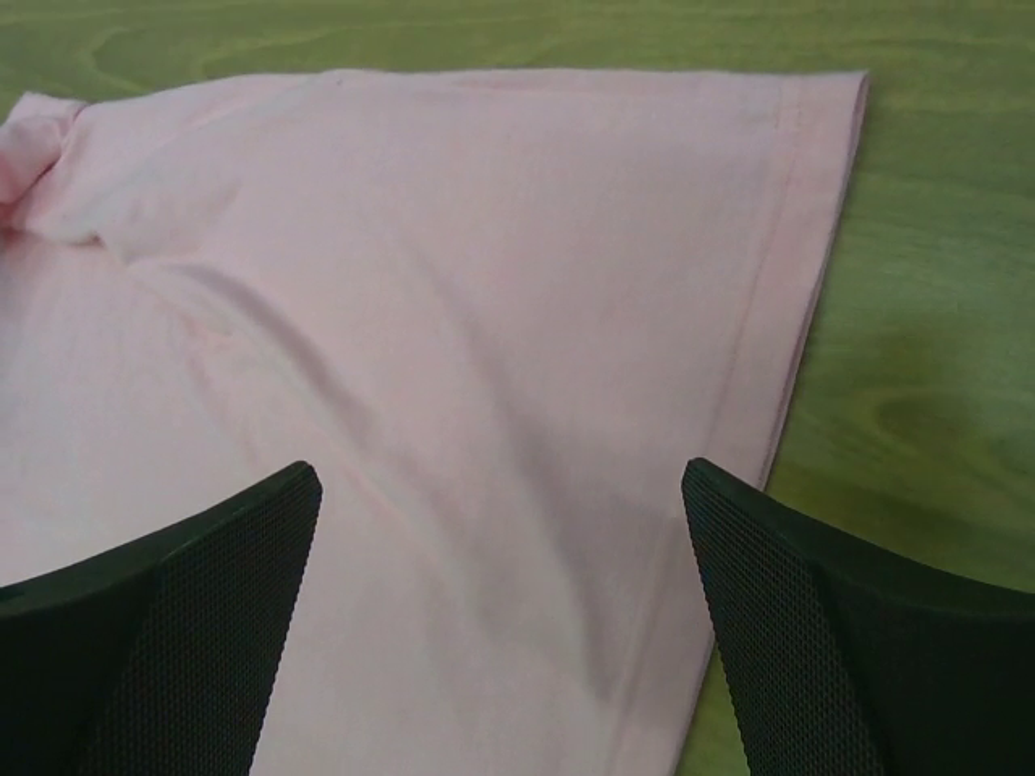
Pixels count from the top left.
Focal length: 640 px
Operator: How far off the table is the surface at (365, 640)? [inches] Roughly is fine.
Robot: 0 in
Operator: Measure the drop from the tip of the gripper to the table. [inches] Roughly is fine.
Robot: 3 in
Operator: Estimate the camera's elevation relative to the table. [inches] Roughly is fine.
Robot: 8 in
